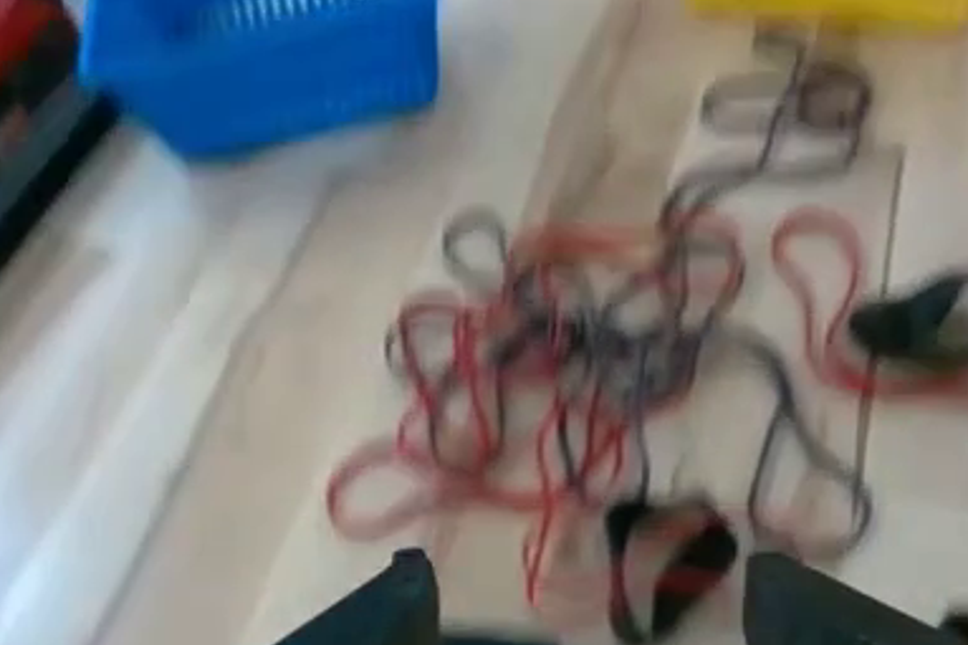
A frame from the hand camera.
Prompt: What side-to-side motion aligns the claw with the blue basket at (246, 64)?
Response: left: 4.8 inches

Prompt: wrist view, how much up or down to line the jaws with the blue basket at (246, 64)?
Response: up: 3.4 inches

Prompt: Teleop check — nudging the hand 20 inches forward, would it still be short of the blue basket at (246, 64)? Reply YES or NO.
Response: NO

